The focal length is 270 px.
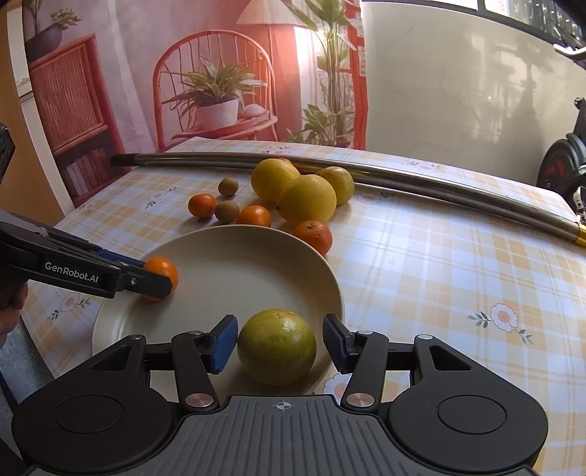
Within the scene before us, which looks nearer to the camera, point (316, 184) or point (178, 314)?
point (178, 314)

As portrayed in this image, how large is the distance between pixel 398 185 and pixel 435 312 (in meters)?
0.193

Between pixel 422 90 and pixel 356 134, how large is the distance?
426mm

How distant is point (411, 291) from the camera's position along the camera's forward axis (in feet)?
0.695

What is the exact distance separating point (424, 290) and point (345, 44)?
3.606ft

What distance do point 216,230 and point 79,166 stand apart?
0.642m

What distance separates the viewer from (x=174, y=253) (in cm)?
25.4

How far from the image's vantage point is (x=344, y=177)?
300 millimetres

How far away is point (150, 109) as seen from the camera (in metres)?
0.639

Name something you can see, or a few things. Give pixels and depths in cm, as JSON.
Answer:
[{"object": "yellow-green citrus", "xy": [277, 352], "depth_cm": 12.5}]

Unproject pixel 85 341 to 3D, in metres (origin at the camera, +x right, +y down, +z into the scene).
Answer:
(-0.184, 0.080, 0.202)

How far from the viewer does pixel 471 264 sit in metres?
0.223

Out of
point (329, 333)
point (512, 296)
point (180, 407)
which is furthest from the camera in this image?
point (512, 296)

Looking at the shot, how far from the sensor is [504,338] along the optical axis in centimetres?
15.8

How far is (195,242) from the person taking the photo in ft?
0.854

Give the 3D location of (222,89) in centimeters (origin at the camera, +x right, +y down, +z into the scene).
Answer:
(-17.7, -51.9, 72.4)

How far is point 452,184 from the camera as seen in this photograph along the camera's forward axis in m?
0.290

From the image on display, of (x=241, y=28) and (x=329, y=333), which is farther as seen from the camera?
(x=241, y=28)
